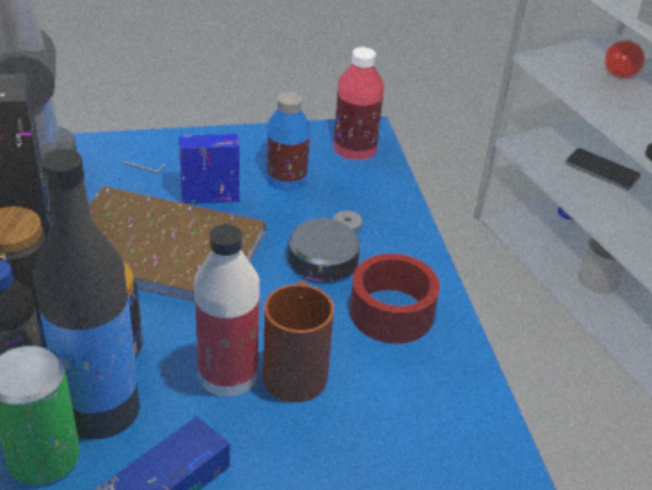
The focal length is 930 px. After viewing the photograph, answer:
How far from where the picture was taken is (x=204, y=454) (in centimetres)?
85.5

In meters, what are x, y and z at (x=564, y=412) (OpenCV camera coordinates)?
(0.452, 0.317, 1.747)

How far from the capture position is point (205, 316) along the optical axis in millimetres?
889

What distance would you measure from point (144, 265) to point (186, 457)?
0.293 m

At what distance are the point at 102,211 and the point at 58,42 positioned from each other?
1.706 meters

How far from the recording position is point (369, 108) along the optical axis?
4.066 ft

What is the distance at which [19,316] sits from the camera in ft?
2.952

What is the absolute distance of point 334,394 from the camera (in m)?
0.965

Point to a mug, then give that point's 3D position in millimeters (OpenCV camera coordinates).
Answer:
(296,351), at (-28, 103, 904)

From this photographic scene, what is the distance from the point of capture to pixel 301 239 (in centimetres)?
109.9

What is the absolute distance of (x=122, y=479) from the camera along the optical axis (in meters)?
0.830

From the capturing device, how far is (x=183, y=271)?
1072 millimetres

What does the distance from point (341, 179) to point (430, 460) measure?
46.5 centimetres

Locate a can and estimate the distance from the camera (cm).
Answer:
[324,250], 108.5 cm

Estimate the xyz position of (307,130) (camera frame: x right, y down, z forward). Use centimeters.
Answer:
(-2.4, -14.5, 118.2)
